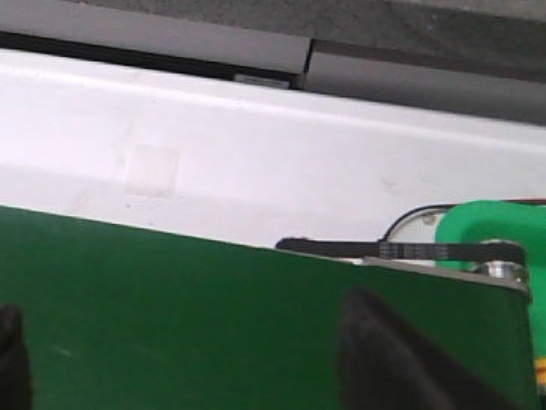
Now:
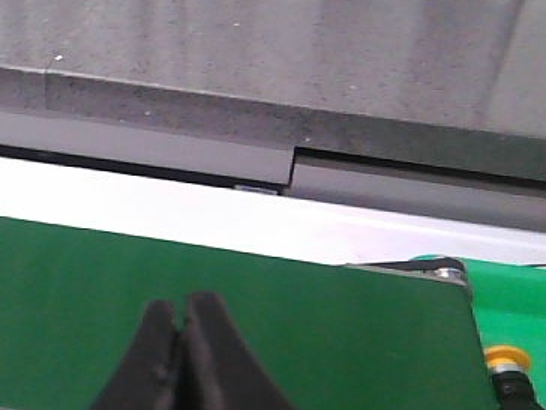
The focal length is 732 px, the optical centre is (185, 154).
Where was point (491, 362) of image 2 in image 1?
[543, 377]
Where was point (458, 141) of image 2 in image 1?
[535, 37]
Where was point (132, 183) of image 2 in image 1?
[104, 78]
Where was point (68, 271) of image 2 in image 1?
out of view
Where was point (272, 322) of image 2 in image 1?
[265, 362]
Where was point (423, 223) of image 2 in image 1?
[474, 127]
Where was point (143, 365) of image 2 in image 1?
on the gripper
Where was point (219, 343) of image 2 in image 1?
on the gripper
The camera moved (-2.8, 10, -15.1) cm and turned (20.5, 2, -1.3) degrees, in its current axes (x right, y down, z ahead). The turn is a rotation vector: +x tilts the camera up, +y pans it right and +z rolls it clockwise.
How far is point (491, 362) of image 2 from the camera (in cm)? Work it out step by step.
In image 1: (543, 377)
Lens distortion: small
With the camera's turn undone = (543, 377) rotated by (-20.5, -2, 1.3) degrees = (571, 717)
Parallax in y = 717 - 362 = 355 px
Pixels from centre = 717 - 154 = 563 px
Depth = (focal length × move down - pixels from centre × move ahead) / parallax = (732 × 10 - 563 × (-15.1)) / 355 = (7320 - (-8501.3)) / 355 = 15821.3 / 355 = 44.6 cm
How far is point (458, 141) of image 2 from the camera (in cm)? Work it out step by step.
In image 1: (535, 37)
Lens distortion: small
With the camera's turn undone = (535, 37) rotated by (-20.5, -2, 1.3) degrees = (507, 309)
Parallax in y = 309 - 141 = 168 px
Pixels from centre = 309 - 154 = 155 px
Depth = (focal length × move down - pixels from centre × move ahead) / parallax = (732 × 10 - 155 × (-15.1)) / 168 = (7320 - (-2340.5)) / 168 = 9660.5 / 168 = 57.5 cm
